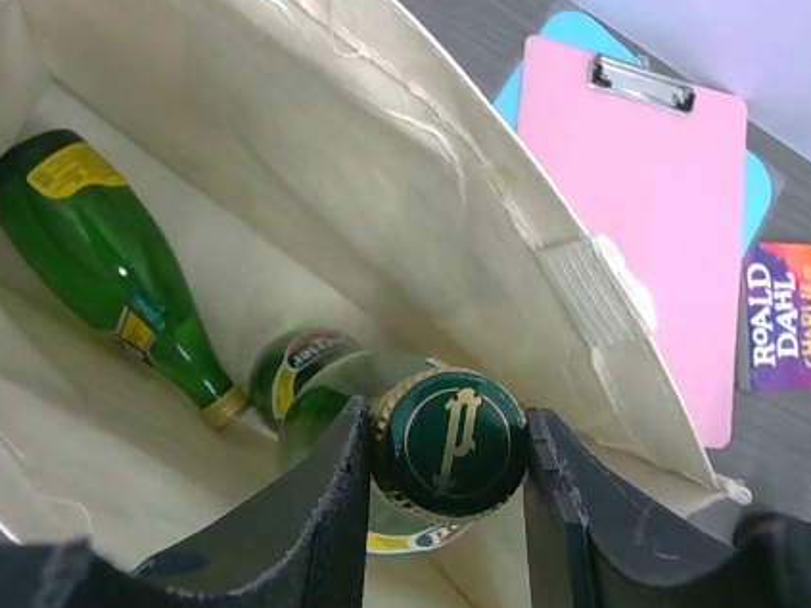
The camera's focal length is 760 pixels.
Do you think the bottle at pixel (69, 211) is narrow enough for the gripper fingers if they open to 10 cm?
Yep.
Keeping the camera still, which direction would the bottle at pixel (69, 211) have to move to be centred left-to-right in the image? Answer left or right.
right
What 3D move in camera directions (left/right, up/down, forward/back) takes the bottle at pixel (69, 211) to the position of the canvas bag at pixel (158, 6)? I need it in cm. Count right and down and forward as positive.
8.6, -6.8, -9.5
